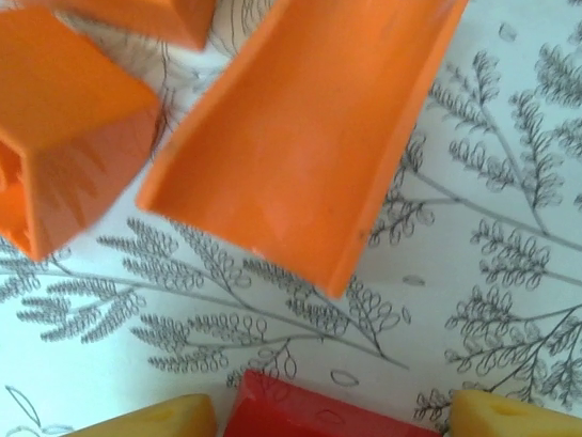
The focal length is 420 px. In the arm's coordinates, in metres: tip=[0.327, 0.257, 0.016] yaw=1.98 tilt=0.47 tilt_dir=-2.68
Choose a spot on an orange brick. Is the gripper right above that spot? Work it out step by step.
Orange brick: at (69, 122)
Spot straight below the gripper: (333, 411)
Gap right in the image ≈ -0.044 m
Gap up in the image ≈ 0.057 m
Image right, in the arm's axes = (cos(yaw), sin(yaw)) = (cos(1.98), sin(1.98)) = (-0.398, 0.917)
Image up, in the arm's axes = (-sin(yaw), cos(yaw)) = (-0.917, -0.398)
Move = gap right * image right + gap up * image up = -0.044 * (-0.398, 0.917) + 0.057 * (-0.917, -0.398) = (-0.035, -0.063) m
Goal = tip + move = (0.327, 0.257) + (-0.035, -0.063) = (0.292, 0.194) m
Length of the move = sqrt((-0.035)^2 + (-0.063)^2) = 0.072 m
Lined up (within 0.02 m)? 0.072 >= 0.02, so no
